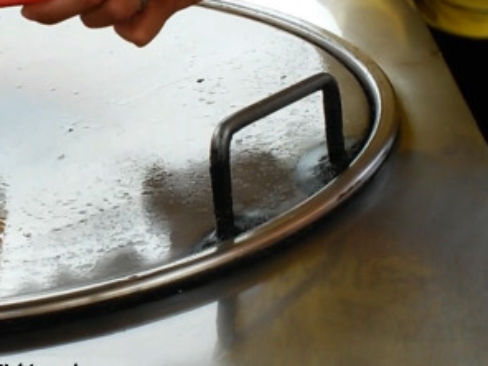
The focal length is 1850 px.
Input: Before I go further, how long is the metal handle on griddle near <259, 114> in m?
Output: Around 0.12 m.
Input: Where along the depth axis is the metal handle on griddle near <259, 114>, counting from the camera in m?
Output: Around 1.32 m.
